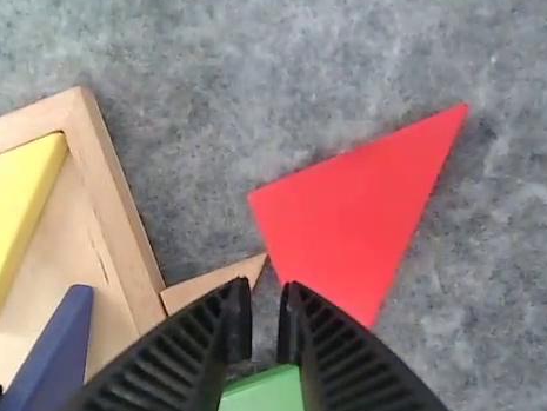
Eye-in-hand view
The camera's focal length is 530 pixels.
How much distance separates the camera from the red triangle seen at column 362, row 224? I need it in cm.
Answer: 15.4 centimetres
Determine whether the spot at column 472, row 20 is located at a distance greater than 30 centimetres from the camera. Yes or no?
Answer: No
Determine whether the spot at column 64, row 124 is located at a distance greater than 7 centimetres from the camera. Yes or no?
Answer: Yes
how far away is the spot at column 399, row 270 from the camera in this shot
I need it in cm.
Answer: 15.9 centimetres
